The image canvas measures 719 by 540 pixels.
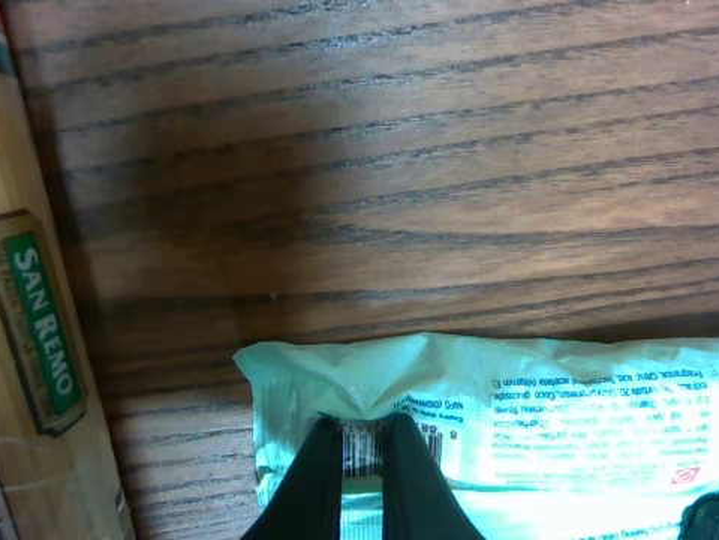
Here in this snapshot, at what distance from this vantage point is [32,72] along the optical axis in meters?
0.08

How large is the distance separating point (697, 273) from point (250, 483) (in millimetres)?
111

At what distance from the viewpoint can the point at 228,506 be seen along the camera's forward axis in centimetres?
10.5

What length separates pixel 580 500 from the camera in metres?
0.10

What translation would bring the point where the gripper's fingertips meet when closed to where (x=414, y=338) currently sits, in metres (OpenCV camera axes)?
(0.013, -0.020, 0.006)

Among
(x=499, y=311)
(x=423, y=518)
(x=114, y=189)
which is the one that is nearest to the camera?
(x=423, y=518)

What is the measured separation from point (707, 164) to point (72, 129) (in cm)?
12.5

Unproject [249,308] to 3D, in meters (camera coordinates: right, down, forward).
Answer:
(-0.021, 0.007, 0.094)

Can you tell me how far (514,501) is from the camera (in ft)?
0.33

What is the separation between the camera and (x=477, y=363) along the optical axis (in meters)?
0.10

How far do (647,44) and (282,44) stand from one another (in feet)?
0.23

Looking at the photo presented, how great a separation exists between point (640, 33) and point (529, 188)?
36 mm

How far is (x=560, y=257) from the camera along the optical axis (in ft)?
0.34

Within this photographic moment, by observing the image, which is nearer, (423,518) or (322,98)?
(423,518)

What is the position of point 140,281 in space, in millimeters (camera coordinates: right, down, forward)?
(-40, 2, 89)

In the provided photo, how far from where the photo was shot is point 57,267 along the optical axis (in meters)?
0.08

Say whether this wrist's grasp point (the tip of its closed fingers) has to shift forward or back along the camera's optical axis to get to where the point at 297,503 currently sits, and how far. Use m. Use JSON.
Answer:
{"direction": "back", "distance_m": 0.032}

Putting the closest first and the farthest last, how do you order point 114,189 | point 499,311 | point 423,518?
1. point 423,518
2. point 114,189
3. point 499,311

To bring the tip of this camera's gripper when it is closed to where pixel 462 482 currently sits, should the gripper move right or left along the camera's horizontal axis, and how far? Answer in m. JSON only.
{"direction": "right", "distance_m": 0.022}

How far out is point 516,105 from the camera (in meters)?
0.09

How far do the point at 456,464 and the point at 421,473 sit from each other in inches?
1.12

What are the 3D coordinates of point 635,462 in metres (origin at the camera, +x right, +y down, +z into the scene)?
(0.055, 0.039, 0.097)

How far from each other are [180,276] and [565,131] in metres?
0.08

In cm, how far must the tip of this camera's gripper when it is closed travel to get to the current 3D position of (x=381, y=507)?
3.3

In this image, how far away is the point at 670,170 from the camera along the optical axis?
10.3cm

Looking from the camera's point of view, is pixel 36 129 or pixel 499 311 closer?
pixel 36 129
